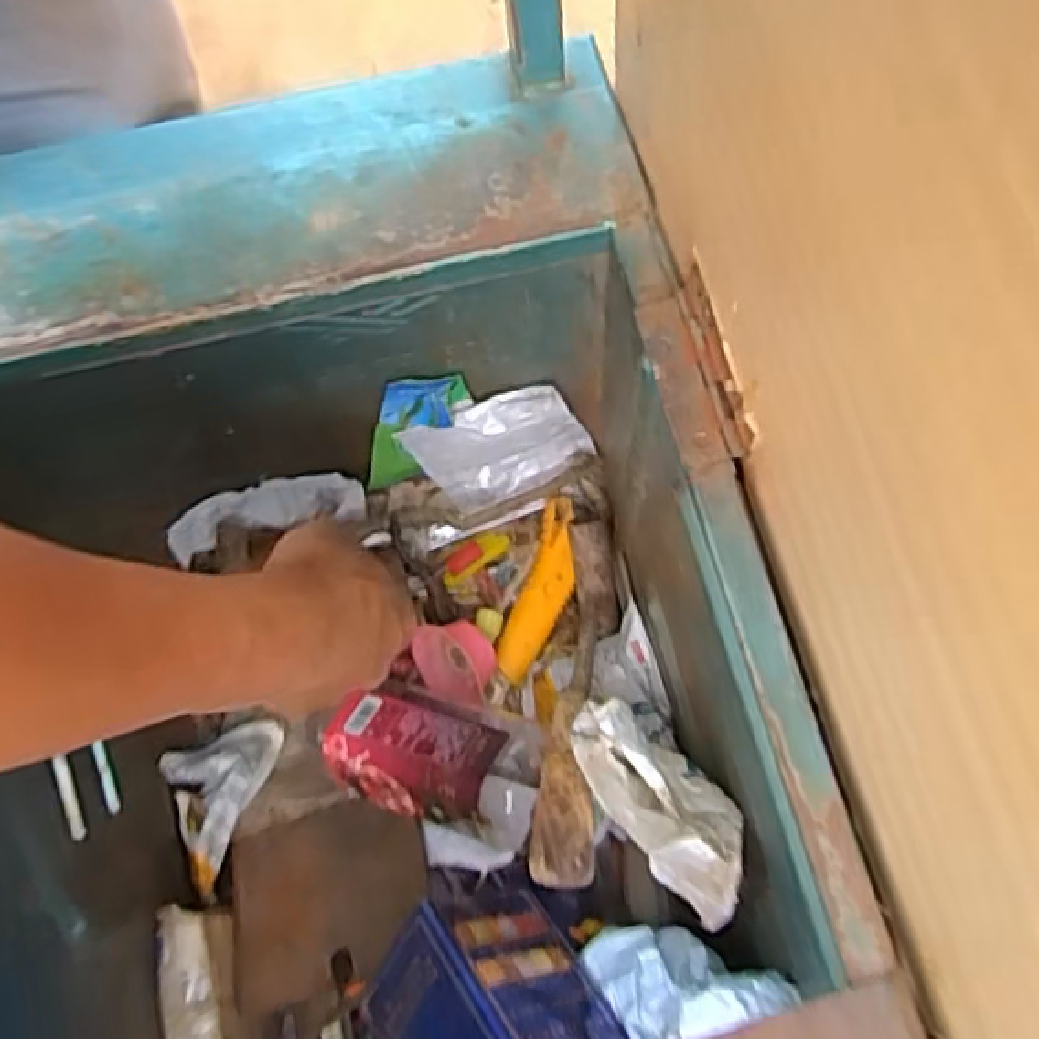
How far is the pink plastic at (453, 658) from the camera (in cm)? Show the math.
Edge pixels: (412, 663), (497, 664)
Actual size across the view ≈ 5.5 cm
Size in pixels = √((497 − 412)² + (664 − 663)²) = 85 px
Focal length ≈ 1030 px
Depth = focal length × actual size ÷ size in pixels = 1030 × 5.5 ÷ 85 = 66.6 cm
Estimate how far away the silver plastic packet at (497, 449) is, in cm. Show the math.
Edge pixels: (426, 476), (578, 418)
Actual size across the view ≈ 10.7 cm
Size in pixels = √((578 − 426)² + (476 − 418)²) = 163 px
Depth = focal length × actual size ÷ size in pixels = 1030 × 10.7 ÷ 163 = 67.6 cm
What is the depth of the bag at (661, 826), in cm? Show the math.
Edge pixels: (573, 723), (740, 890)
Actual size across the view ≈ 11.7 cm
Size in pixels = √((740 − 573)² + (890 − 723)²) = 236 px
Depth = focal length × actual size ÷ size in pixels = 1030 × 11.7 ÷ 236 = 51.1 cm
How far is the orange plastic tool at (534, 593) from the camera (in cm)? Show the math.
Edge pixels: (569, 503), (506, 685)
Actual size across the view ≈ 12.9 cm
Size in pixels = √((569 − 506)² + (685 − 503)²) = 193 px
Depth = focal length × actual size ÷ size in pixels = 1030 × 12.9 ÷ 193 = 68.8 cm
